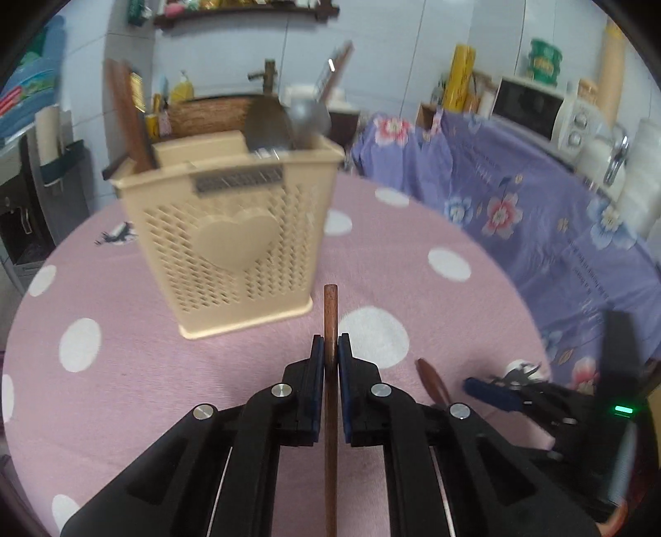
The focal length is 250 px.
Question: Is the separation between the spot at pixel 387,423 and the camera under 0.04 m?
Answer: No.

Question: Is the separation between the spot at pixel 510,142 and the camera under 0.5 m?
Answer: No.

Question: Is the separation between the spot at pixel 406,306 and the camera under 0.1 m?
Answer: No.

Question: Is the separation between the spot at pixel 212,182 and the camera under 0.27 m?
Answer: Yes.

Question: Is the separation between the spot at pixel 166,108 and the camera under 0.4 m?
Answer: No.

